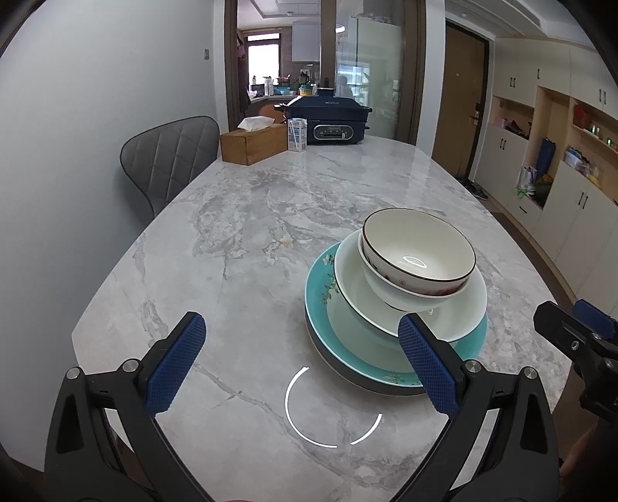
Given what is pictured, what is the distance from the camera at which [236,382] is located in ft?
0.652

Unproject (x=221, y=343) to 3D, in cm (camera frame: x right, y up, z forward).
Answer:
(-8.6, -10.3, 23.3)

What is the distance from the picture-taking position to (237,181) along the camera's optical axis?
0.568 m

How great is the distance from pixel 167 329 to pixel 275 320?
0.133 metres

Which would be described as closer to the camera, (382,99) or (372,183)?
(372,183)

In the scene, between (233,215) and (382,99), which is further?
(382,99)

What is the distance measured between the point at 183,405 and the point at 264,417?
8.0 centimetres

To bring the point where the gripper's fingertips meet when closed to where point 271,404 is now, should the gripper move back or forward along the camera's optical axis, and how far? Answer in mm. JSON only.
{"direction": "forward", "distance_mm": 52}

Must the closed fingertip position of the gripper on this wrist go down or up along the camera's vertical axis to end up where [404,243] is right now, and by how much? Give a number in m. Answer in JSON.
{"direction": "up", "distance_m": 0.039}

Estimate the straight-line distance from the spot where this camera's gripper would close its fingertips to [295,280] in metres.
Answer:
0.178

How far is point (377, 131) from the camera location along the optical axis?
1.910 metres

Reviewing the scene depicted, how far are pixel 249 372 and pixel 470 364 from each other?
200 millimetres

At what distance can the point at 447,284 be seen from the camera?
162 millimetres

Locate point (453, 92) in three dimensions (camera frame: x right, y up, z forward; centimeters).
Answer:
(195.6, 200.2, 210.6)

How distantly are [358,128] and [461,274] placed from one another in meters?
0.814

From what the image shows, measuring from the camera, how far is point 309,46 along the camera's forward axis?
315.4 centimetres

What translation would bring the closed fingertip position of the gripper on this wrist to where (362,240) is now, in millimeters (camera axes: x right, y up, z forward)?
(54, 41, 74)

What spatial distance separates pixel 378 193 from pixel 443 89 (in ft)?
9.668

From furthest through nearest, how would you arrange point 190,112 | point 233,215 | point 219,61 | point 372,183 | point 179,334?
point 219,61
point 190,112
point 372,183
point 233,215
point 179,334

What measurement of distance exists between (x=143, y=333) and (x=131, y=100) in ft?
3.346

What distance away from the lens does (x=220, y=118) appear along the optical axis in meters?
1.710

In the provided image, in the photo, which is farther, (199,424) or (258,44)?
(258,44)

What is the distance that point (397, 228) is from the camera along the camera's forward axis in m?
0.236

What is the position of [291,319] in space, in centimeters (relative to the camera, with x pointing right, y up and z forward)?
(-1.2, -8.1, 26.1)

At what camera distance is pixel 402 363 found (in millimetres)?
188

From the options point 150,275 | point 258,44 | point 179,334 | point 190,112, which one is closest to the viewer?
point 179,334

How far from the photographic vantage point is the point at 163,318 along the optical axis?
0.823ft
